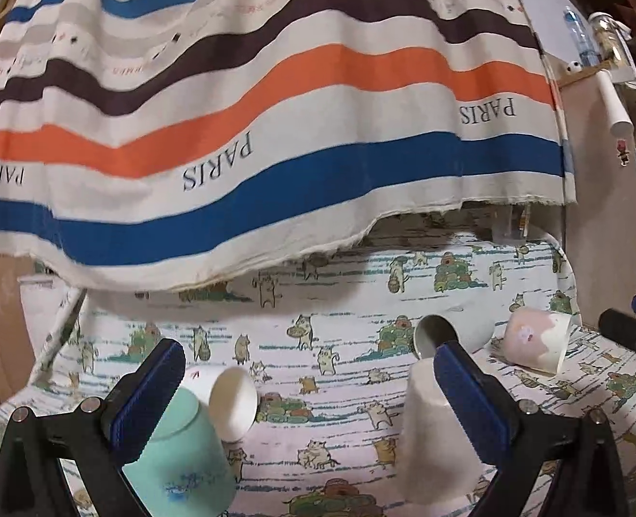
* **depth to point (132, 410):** 66 mm
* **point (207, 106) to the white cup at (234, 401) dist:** 386 mm
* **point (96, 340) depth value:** 368 mm
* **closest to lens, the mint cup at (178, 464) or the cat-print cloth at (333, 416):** the mint cup
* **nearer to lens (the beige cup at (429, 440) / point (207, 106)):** the beige cup at (429, 440)
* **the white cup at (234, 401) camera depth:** 283 mm
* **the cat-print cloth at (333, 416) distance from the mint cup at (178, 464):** 187 mm
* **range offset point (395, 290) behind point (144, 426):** 368 mm
